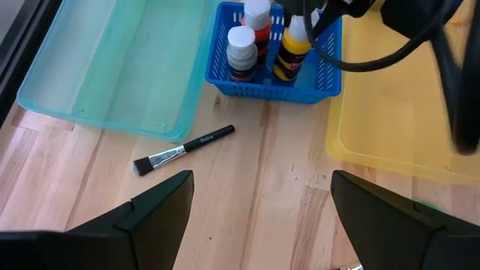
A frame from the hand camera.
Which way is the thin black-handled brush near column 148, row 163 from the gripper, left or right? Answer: left
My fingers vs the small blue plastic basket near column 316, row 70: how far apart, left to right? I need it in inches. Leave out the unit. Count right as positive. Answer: 3.6
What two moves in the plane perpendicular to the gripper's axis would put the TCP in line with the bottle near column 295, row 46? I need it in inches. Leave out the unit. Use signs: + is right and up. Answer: [1.9, 2.3]
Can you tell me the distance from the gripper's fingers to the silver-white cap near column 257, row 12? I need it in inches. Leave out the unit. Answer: 7.7
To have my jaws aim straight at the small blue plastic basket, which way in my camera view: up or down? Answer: up
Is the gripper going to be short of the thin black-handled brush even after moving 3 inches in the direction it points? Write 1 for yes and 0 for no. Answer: 1
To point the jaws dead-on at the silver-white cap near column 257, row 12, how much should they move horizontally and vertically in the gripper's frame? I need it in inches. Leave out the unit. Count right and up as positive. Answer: [0.2, 3.6]
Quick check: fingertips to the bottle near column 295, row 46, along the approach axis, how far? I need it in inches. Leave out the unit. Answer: 7.2
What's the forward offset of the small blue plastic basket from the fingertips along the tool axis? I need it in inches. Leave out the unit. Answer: 9.8
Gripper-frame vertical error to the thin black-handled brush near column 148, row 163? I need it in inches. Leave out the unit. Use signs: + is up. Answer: -3.1
